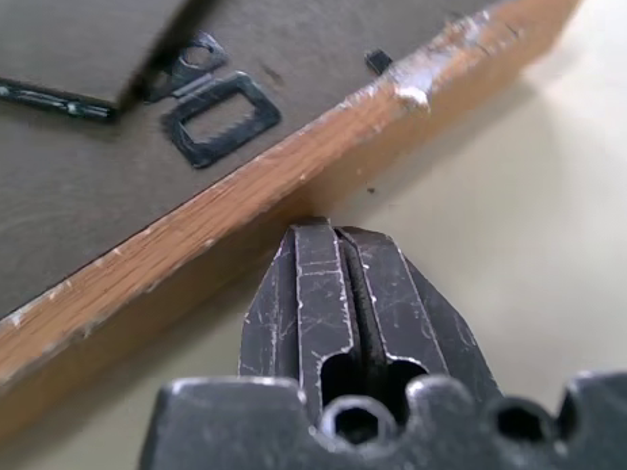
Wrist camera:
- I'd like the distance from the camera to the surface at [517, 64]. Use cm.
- 12.3cm
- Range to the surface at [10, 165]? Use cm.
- 10.0cm
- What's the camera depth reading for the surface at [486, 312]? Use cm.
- 10.7cm
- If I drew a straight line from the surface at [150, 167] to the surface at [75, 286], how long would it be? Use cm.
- 2.6cm
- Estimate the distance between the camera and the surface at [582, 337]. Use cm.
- 10.4cm
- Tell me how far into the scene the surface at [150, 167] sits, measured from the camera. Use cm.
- 9.9cm
